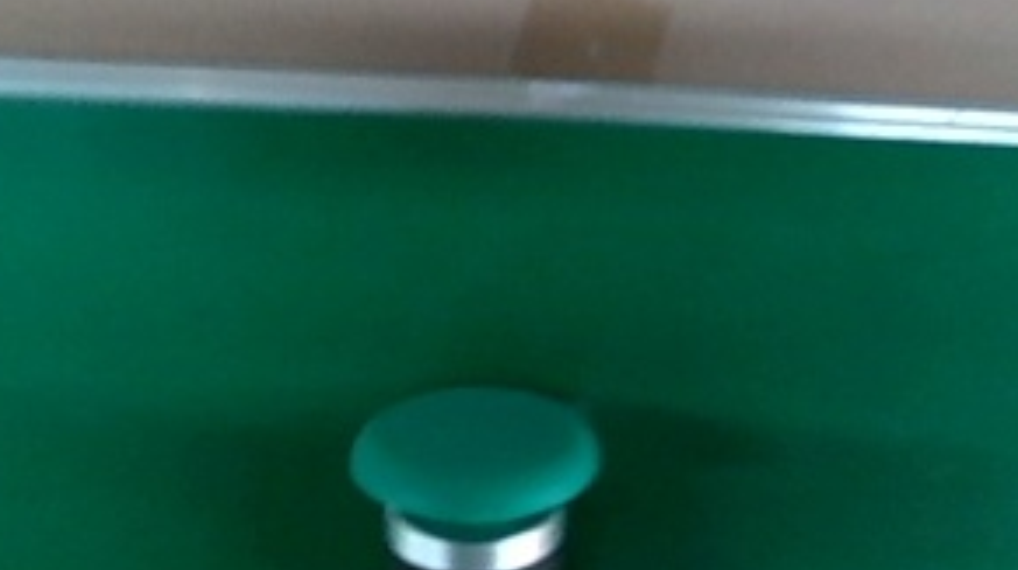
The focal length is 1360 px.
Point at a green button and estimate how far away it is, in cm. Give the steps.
Pixel: (453, 456)
Edges: (351, 459), (599, 459)
Span in pixels = 599 - 351 = 248 px
Real span ~ 3.9 cm
Depth = focal length * real span / span in pixels = 1360 * 3.9 / 248 = 21.4 cm
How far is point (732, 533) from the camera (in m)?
0.23
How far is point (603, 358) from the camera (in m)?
0.22
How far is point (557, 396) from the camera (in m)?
0.23
